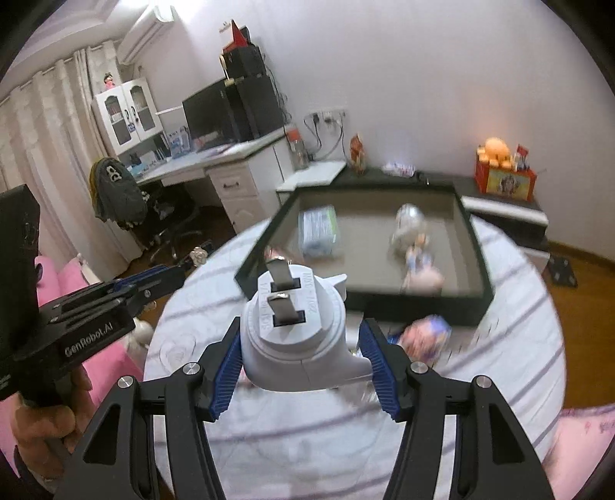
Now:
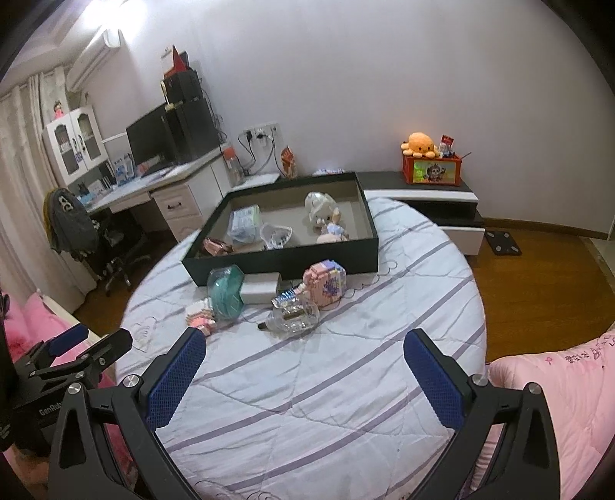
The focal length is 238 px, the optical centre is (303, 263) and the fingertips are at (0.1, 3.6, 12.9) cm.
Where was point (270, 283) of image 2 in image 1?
[350, 330]
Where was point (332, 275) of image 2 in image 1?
[438, 339]
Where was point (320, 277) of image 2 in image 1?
[424, 341]
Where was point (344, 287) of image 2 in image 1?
[443, 349]
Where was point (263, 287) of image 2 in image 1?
[340, 333]
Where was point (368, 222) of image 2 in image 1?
[477, 267]
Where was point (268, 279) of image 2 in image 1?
[348, 322]
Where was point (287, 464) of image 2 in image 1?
out of view
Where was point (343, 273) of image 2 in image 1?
[448, 336]
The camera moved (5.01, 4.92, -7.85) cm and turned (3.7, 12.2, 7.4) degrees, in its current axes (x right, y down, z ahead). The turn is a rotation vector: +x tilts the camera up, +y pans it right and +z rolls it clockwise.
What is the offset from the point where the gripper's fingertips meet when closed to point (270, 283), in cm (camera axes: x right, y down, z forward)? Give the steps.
Match in image 1: (350, 330)
Lens distortion: small
Without the rotation = (350, 330) rotated by (-3.7, -12.2, -7.4) degrees = (308, 342)
Disparity in y = 342 - 283 = 59 px
Pixels from centre = 342 - 263 = 79 px
Depth = (focal length * move down - pixels from centre * move ahead) / disparity = (238 * 4.92 - 79 * (-7.85)) / 59 = (1170.96 - (-620.15)) / 59 = 1791.11 / 59 = 30.4 cm
Right of the camera = (x - centre x) * depth / focal length = (270 - 303) * 30.4 / 238 = -4.2 cm
Down from the camera = (y - centre y) * depth / focal length = (283 - 263) * 30.4 / 238 = 2.6 cm
Offset = (right, down, depth) - fingertips = (-4.2, 2.6, 30.4) - (0.1, 3.6, 12.9) = (-4.3, -1.0, 17.5) cm
Would the fingertips close on that exact spot? no
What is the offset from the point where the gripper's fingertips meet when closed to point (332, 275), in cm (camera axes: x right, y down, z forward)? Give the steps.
Match in image 1: (438, 339)
Lens distortion: too large to triangulate
Depth: about 26.1 cm
Right of the camera = (x - centre x) * depth / focal length = (332 - 303) * 26.1 / 238 = 3.2 cm
Down from the camera = (y - centre y) * depth / focal length = (275 - 263) * 26.1 / 238 = 1.3 cm
Offset = (right, down, depth) - fingertips = (3.2, 1.3, 26.1) - (0.1, 3.6, 12.9) = (3.1, -2.3, 13.2) cm
Would the fingertips close on that exact spot? no
